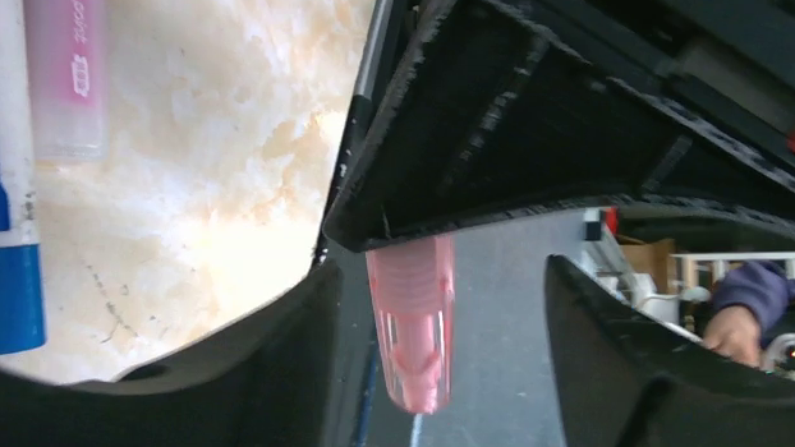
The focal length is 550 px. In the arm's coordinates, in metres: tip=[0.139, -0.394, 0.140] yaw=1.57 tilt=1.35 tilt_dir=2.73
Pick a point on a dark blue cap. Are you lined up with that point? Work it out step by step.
Dark blue cap: at (9, 319)
Going straight down, the gripper lands at: (396, 272)
Offset right in the picture ≈ -0.052 m
Offset up in the picture ≈ -0.014 m
Picture right, in the arm's axes = (cos(yaw), sin(yaw)) = (cos(1.57), sin(1.57)) = (0.001, 1.000)
Picture up, in the arm's axes = (-sin(yaw), cos(yaw)) = (-1.000, 0.001)
Move = offset right × picture right + offset up × picture up = -0.052 × (0.001, 1.000) + (-0.014) × (-1.000, 0.001) = (0.014, -0.052) m
New position = tip + move = (0.139, -0.394) + (0.014, -0.052) = (0.153, -0.446) m
Distance to move = √(0.014² + (-0.052)²) = 0.054 m
Lined up (within 0.02 m)? 0.054 ≥ 0.02, so no
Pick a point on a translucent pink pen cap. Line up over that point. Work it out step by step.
Translucent pink pen cap: at (412, 268)
Going straight down, the gripper lands at: (396, 272)
Offset right in the picture ≈ 0.003 m
Offset up in the picture ≈ 0.001 m
Picture right, in the arm's axes = (cos(yaw), sin(yaw)) = (cos(1.57), sin(1.57)) = (0.001, 1.000)
Picture up, in the arm's axes = (-sin(yaw), cos(yaw)) = (-1.000, 0.001)
Move = offset right × picture right + offset up × picture up = 0.003 × (0.001, 1.000) + 0.001 × (-1.000, 0.001) = (-0.001, 0.003) m
New position = tip + move = (0.139, -0.394) + (-0.001, 0.003) = (0.138, -0.391) m
Distance to move = √((-0.001)² + 0.003²) = 0.003 m
Lined up before moving (within 0.02 m)? 0.003 < 0.02, so yes
